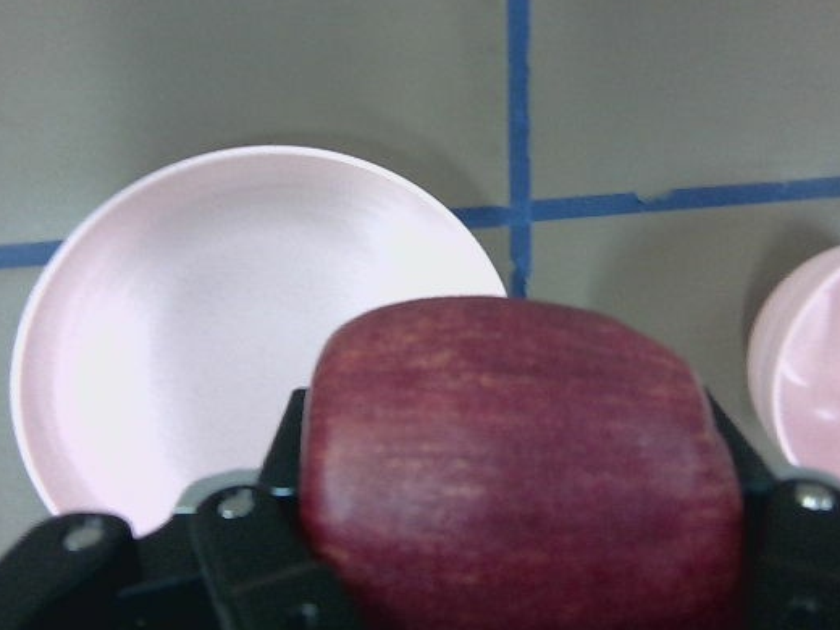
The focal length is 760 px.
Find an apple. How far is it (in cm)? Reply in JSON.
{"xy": [516, 467], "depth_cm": 11.2}
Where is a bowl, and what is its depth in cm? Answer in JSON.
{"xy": [189, 306], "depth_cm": 31.4}
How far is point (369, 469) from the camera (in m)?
0.113
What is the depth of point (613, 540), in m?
0.109
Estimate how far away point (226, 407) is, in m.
0.324
